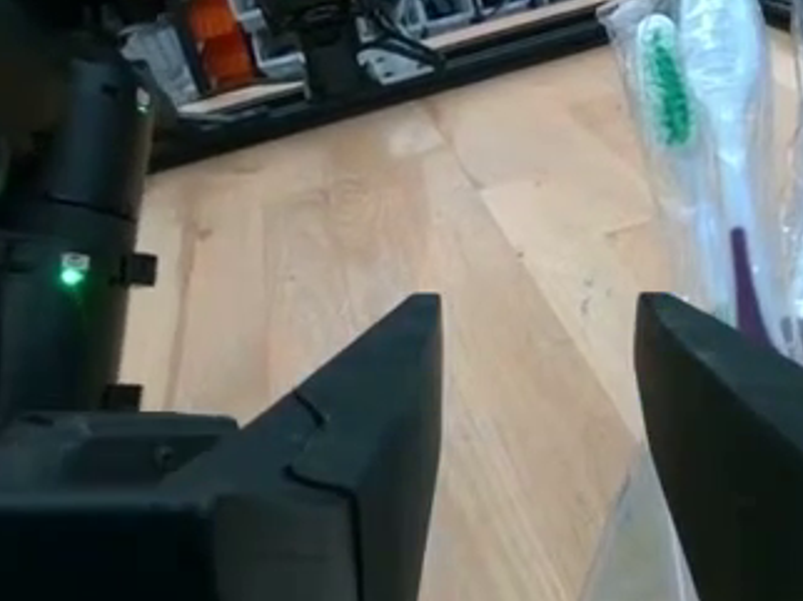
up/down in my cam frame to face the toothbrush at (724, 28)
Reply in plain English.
Head up to aim at the toothbrush at (724, 28).
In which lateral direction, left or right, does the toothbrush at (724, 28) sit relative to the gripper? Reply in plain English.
Hmm, right.
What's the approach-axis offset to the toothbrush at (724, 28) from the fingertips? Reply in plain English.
Approximately 57 mm.
